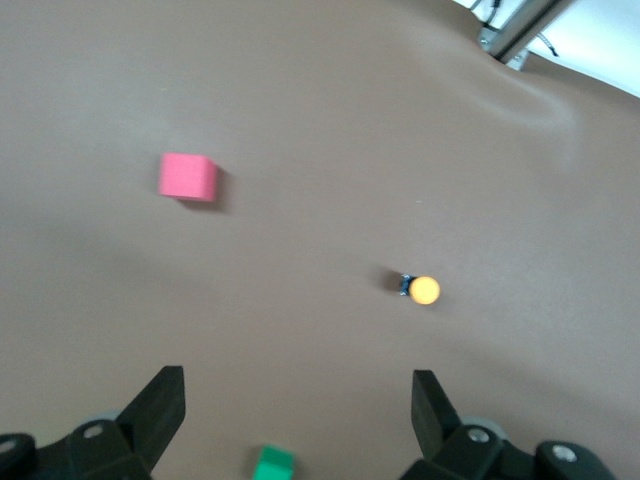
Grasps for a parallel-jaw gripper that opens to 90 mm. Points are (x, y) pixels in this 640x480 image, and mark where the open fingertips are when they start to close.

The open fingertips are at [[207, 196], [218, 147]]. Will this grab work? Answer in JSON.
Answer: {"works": false, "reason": "finger_hits_object"}

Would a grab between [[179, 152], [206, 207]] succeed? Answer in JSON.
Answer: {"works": true}

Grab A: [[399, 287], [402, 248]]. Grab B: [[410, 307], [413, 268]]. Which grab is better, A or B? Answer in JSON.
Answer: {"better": "B", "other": "slips"}

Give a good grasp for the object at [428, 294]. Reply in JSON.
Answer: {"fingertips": [[412, 306], [427, 270]]}

